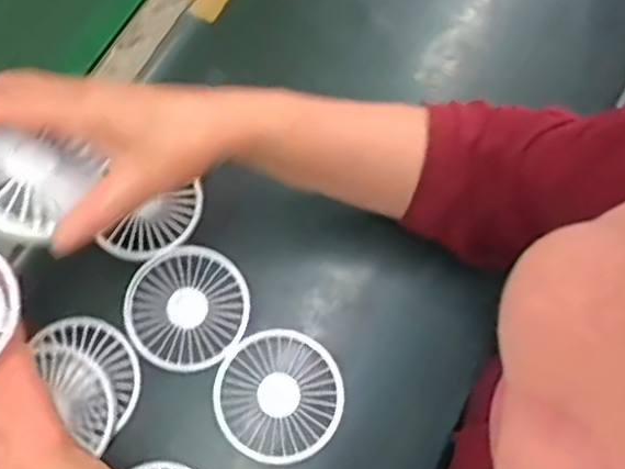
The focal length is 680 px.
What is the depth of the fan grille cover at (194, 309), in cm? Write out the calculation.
Endpoints: (186, 245), (186, 373)
True size ≈ 9.3 cm
Size in the image = 373 - 245 = 128 px
Depth = focal length × true size / size in the image = 680 × 9.3 / 128 = 49.4 cm
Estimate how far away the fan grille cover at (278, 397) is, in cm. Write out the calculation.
Endpoints: (278, 329), (278, 465)
True size ≈ 9.5 cm
Size in the image = 465 - 329 = 136 px
Depth = focal length × true size / size in the image = 680 × 9.5 / 136 = 47.5 cm
